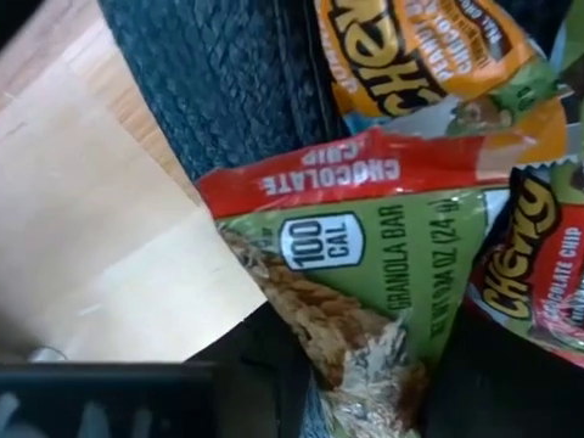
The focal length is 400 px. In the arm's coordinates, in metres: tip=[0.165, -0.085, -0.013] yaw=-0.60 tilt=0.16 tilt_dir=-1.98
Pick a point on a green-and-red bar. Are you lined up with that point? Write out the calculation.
Green-and-red bar: pixel (372, 286)
Spot straight below the gripper: (357, 291)
Offset right in the image ≈ -0.002 m
Offset up in the image ≈ 0.028 m
Image right, in the arm's axes = (cos(yaw), sin(yaw)) = (cos(-0.60), sin(-0.60)) = (0.825, -0.565)
Image up, in the arm's axes = (-sin(yaw), cos(yaw)) = (0.565, 0.825)
Move = offset right × image right + offset up × image up = -0.002 × (0.825, -0.565) + 0.028 × (0.565, 0.825) = (0.014, 0.024) m
Target = tip + move = (0.165, -0.085) + (0.014, 0.024) = (0.179, -0.061) m
Length of the move = √(0.014² + 0.024²) = 0.028 m
Lined up (within 0.02 m)? 0.028 ≥ 0.02, so no
